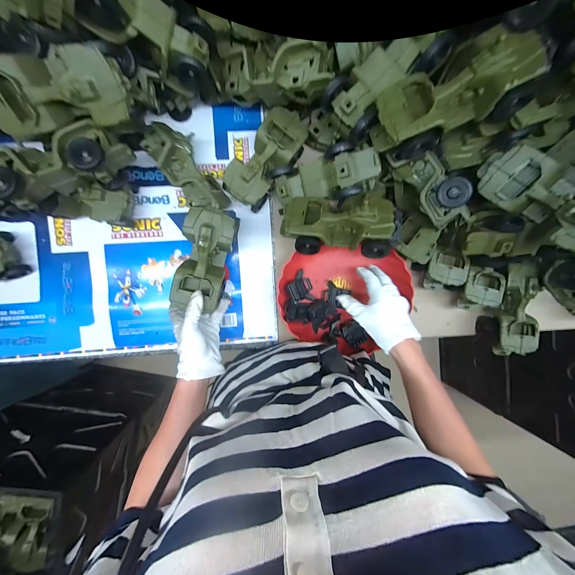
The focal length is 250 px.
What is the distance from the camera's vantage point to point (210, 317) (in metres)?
0.471

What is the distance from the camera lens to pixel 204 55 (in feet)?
1.218

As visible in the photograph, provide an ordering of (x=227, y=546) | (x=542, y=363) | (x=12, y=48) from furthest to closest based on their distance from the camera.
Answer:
1. (x=542, y=363)
2. (x=12, y=48)
3. (x=227, y=546)

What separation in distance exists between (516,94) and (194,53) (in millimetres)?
426

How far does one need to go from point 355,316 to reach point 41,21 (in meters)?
0.531

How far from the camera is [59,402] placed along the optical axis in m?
0.866

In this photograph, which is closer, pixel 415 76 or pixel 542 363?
pixel 415 76

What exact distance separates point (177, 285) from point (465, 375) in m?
1.221

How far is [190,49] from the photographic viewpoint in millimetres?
362

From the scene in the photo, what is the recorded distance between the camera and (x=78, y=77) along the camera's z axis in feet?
1.009

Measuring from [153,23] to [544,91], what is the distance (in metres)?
0.528

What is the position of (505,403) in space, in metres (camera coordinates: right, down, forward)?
(0.795, 0.423, 0.930)

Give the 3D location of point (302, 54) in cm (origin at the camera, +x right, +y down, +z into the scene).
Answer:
(2.1, -33.1, 36.2)

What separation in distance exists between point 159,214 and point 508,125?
1.932 feet

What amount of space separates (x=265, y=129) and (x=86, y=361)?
1088mm

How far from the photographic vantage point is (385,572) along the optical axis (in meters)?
0.145

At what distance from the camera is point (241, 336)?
52.2cm

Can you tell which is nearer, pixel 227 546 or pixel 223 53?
pixel 227 546

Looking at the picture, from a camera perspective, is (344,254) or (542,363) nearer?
(344,254)

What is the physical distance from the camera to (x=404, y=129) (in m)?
0.326

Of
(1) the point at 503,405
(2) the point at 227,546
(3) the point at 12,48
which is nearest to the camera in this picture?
(2) the point at 227,546

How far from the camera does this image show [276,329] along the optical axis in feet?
1.732

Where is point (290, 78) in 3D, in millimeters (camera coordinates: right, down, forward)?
(5, -310, 377)
